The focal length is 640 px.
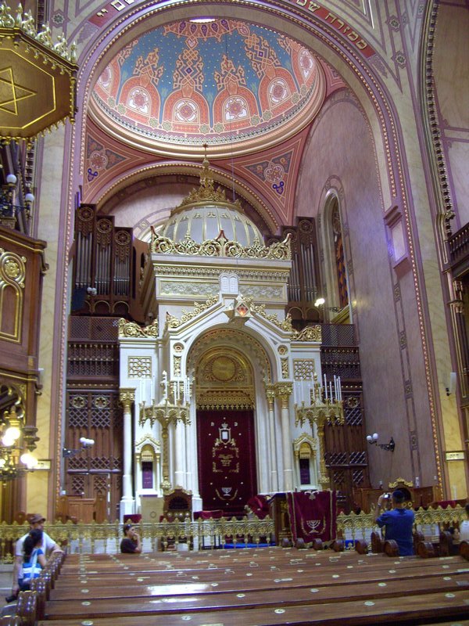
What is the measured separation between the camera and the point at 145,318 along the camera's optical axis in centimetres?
1766

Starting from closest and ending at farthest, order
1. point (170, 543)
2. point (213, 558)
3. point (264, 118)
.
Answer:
point (213, 558) → point (170, 543) → point (264, 118)

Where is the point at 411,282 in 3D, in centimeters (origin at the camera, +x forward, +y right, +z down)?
(1464, 403, -68)

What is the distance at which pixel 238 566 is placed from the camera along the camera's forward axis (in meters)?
5.42

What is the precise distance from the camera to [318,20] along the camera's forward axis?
53.9 ft

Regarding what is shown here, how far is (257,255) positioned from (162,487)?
6276mm

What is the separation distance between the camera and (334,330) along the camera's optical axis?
1758 cm

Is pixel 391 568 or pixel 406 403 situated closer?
pixel 391 568

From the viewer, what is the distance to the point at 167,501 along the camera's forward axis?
38.8ft

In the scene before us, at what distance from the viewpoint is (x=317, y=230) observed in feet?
68.2

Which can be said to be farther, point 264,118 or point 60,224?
point 264,118

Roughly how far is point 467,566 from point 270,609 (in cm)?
196

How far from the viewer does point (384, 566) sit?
14.8ft

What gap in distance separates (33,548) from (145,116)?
19.5 m

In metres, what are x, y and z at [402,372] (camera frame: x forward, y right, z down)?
(15.02, 3.91, 1.38)

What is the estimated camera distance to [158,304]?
617 inches

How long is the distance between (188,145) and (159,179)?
5.41 feet

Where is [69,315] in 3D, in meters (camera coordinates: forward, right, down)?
(16.44, -4.20, 0.07)

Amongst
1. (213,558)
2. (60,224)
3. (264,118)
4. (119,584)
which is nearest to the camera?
(119,584)

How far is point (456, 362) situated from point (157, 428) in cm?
672

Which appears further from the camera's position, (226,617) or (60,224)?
(60,224)

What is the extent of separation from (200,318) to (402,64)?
843 centimetres

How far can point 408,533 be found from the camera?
19.5 feet
